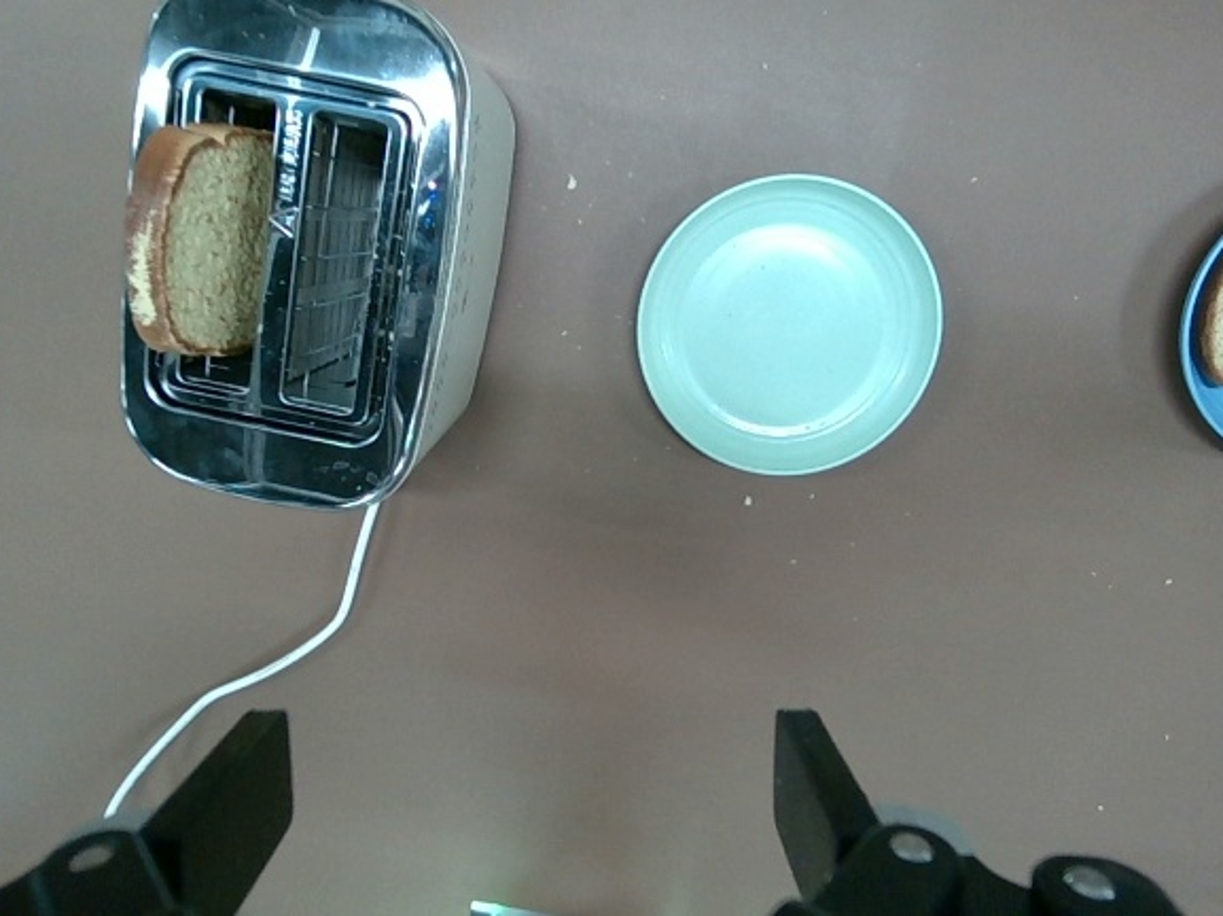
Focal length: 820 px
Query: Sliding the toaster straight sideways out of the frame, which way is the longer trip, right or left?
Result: right
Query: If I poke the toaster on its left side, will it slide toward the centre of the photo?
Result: yes
